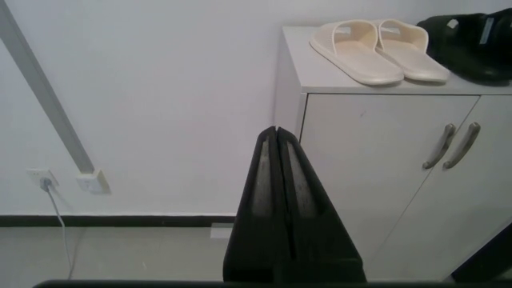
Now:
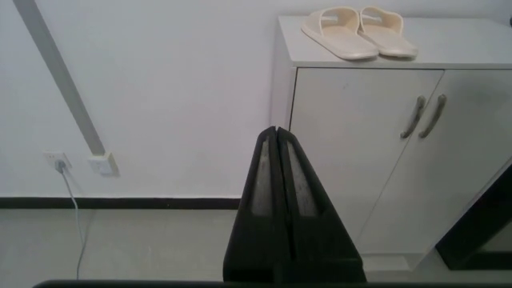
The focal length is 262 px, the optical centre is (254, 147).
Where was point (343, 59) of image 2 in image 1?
[362, 84]
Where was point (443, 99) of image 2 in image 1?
[476, 127]
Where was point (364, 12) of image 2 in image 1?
[382, 25]
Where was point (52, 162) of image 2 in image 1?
[37, 179]
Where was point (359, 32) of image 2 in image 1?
[377, 49]
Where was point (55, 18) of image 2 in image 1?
[33, 27]
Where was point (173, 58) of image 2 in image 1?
[165, 72]
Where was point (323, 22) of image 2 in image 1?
[335, 36]
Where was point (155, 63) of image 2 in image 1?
[146, 77]
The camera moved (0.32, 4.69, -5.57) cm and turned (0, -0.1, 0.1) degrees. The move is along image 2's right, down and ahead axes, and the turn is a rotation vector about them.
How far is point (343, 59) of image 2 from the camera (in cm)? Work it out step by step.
Same point in image 1: (362, 84)
Lens distortion: small
With the camera's turn undone = (362, 84) rotated by (0, 0.1, -0.1) degrees = (362, 84)
Shift in y = 84 - 59 = 25 px
Pixels from centre = 84 - 147 = -63 px
Depth = (focal length * move down - pixels from centre * move ahead) / shift = (262 * 4.69 - (-63) * (-5.57)) / 25 = (1228.78 - 350.91) / 25 = 877.87 / 25 = 35.1 cm
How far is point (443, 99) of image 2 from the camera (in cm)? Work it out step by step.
Same point in image 1: (476, 127)
Lens distortion: small
With the camera's turn undone = (476, 127) rotated by (0, 0.1, -0.1) degrees = (477, 127)
Shift in x = 477 - 443 = 34 px
Pixels from centre = 477 - 254 = 223 px
Depth = (focal length * move right - pixels from centre * move ahead) / shift = (262 * 0.32 - 223 * (-5.57)) / 34 = (83.84 - (-1242.11)) / 34 = 1325.95 / 34 = 39.0 cm
